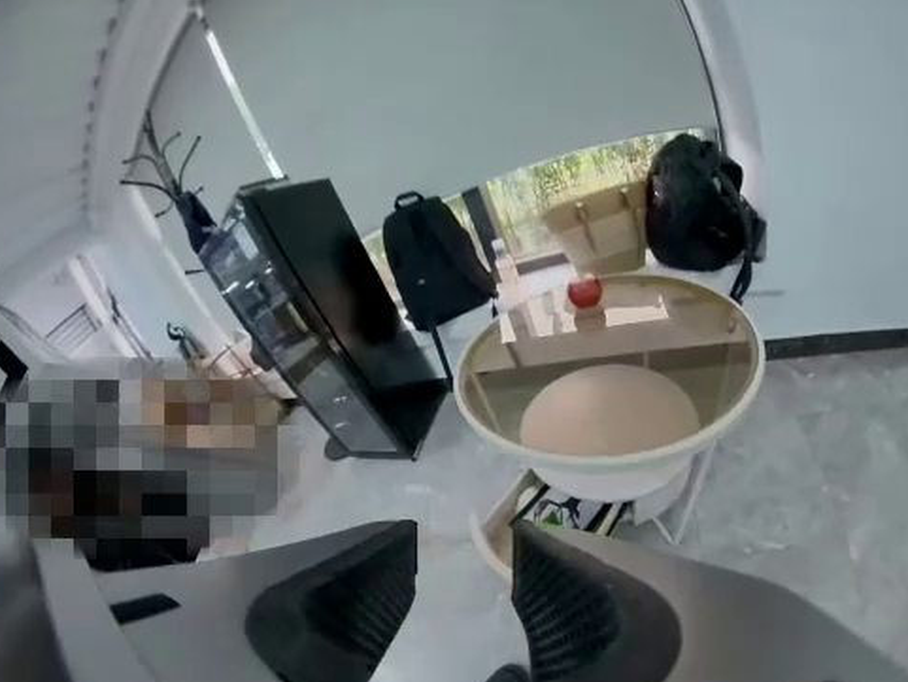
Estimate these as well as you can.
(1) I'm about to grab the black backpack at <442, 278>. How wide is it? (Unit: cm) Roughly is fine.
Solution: 32 centimetres
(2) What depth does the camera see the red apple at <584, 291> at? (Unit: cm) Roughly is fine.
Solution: 61 centimetres
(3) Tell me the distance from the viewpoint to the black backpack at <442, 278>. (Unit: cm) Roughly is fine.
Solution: 105 centimetres
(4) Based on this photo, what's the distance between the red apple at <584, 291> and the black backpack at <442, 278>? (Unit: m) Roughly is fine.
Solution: 0.60 metres
